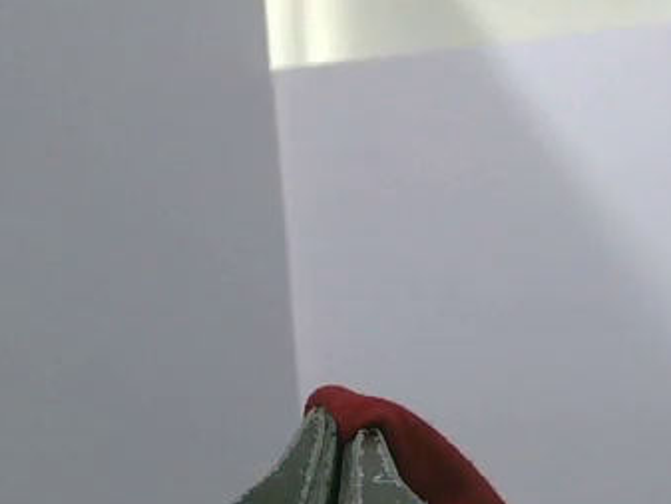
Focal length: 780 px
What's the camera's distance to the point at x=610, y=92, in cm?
Approx. 75 centimetres
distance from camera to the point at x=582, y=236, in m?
Approx. 0.77 metres
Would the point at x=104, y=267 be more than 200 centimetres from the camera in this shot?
Nope
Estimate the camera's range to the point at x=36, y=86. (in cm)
Approx. 79 centimetres
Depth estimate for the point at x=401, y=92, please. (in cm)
Approx. 86 centimetres
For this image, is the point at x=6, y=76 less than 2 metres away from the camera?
Yep
